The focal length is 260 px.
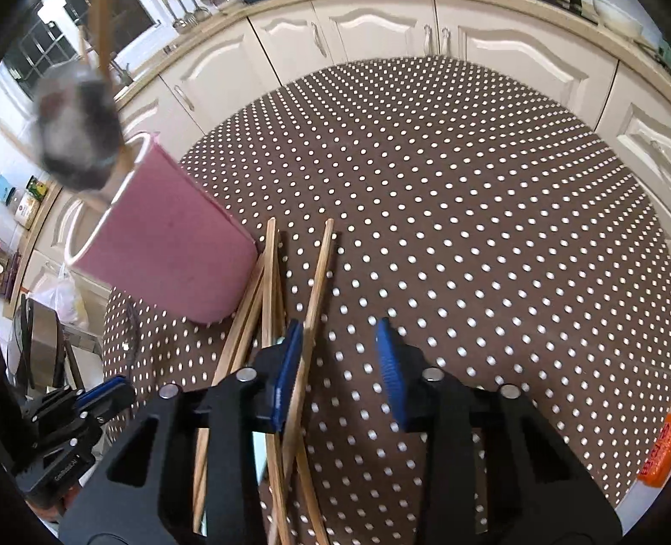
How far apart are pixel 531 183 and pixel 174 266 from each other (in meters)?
0.226

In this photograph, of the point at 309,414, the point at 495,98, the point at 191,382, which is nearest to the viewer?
the point at 309,414

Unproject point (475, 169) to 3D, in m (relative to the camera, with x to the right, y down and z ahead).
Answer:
(0.098, -0.071, 0.155)

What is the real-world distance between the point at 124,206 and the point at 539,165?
0.251 meters

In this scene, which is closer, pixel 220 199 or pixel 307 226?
pixel 307 226

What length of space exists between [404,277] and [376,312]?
0.98 inches

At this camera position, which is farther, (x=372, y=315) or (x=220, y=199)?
(x=220, y=199)

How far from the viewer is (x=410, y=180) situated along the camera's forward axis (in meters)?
0.165

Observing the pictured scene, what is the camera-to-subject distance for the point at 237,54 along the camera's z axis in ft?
2.409

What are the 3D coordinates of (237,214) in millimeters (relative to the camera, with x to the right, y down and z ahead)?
(-79, -46, 197)

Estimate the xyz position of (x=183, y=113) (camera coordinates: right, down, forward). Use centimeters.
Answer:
(-59.5, -60.8, 75.7)

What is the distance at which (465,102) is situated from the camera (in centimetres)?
18.2

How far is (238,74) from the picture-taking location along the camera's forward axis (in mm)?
804

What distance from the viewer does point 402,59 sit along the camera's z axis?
0.770ft

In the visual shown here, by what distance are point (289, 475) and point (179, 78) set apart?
1131mm

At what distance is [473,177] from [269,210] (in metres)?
0.149

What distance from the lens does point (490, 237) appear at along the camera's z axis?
0.447ft

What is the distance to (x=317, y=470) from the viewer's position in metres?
0.115

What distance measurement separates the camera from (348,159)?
0.188 m

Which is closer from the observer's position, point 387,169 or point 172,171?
point 172,171

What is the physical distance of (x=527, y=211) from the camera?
0.134 m

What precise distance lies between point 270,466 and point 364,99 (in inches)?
11.77

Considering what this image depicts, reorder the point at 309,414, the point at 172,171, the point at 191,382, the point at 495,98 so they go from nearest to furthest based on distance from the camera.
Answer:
the point at 172,171 → the point at 309,414 → the point at 191,382 → the point at 495,98
